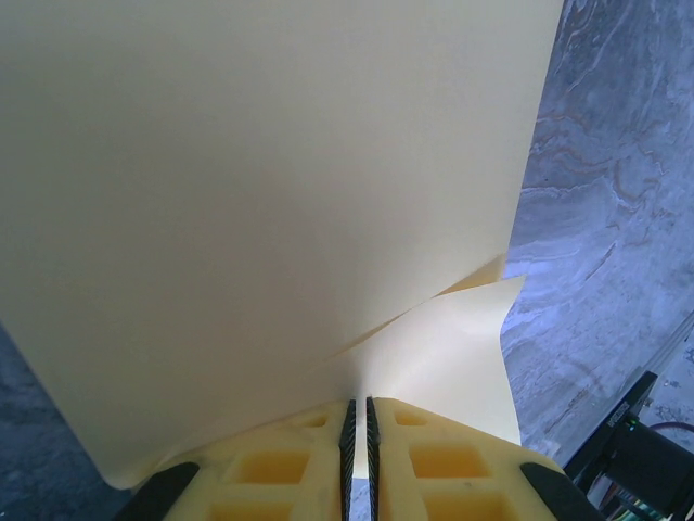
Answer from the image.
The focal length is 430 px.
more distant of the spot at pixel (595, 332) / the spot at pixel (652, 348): spot at pixel (652, 348)
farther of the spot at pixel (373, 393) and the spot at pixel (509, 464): spot at pixel (373, 393)
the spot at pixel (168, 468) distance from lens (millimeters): 61
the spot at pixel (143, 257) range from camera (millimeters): 51
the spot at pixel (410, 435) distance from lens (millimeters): 70
